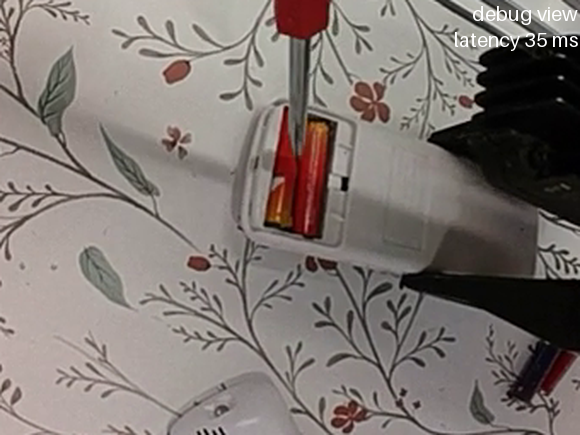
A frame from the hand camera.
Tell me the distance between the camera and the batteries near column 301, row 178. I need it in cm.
The batteries near column 301, row 178 sit about 20.5 cm away.

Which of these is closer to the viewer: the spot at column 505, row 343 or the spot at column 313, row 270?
the spot at column 313, row 270

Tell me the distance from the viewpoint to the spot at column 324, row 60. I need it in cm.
I'd estimate 22.4 cm.

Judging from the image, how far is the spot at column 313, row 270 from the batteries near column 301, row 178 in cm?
About 4.1 cm, straight-line.

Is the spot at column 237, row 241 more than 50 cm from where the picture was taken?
No.

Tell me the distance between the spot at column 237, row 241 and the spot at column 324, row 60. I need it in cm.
Roughly 7.8 cm in a straight line.

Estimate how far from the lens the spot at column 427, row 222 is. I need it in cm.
The camera is 22.0 cm from the spot at column 427, row 222.

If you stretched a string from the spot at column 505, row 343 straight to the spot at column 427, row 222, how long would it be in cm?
~9.1 cm

